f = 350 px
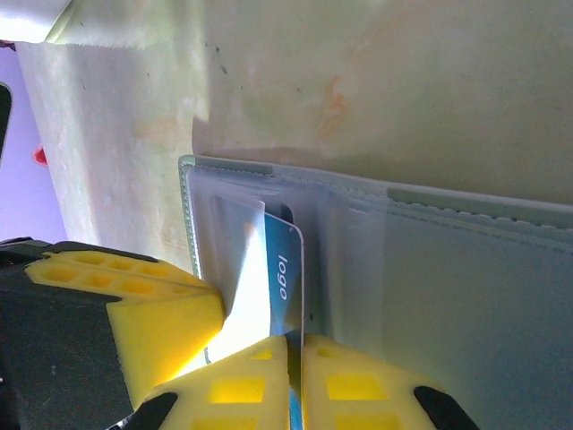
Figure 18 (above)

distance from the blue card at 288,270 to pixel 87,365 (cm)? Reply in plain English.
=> I'd say 6.5 centimetres.
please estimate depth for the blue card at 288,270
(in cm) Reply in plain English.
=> Looks like 9.6 centimetres.
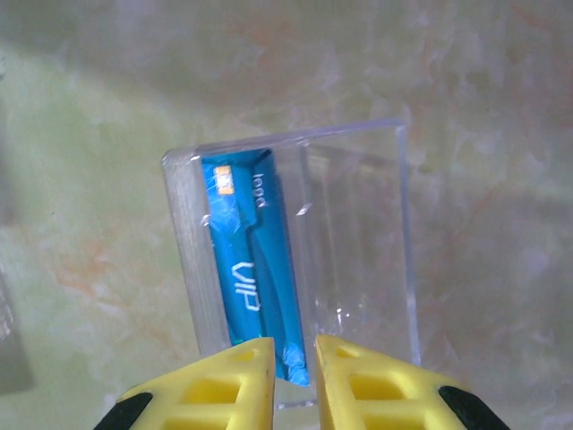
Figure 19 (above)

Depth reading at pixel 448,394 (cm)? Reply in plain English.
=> Looks like 6.0 centimetres.
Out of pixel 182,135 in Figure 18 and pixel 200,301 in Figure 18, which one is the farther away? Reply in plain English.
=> Pixel 182,135 in Figure 18 is the more distant one.
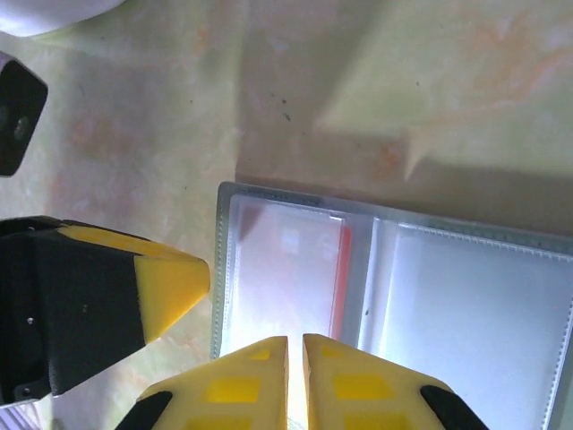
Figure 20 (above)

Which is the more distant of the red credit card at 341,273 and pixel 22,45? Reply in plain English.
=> Pixel 22,45 is farther.
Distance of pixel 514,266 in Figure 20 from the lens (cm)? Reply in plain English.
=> Roughly 10.4 centimetres.
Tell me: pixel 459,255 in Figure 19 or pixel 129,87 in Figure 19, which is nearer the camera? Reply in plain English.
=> Going with pixel 129,87 in Figure 19.
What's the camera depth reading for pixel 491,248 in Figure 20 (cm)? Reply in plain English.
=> 10.7 centimetres.
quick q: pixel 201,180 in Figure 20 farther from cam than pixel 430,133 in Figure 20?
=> yes
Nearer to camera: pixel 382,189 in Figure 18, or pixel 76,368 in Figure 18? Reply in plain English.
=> Pixel 382,189 in Figure 18, I think.
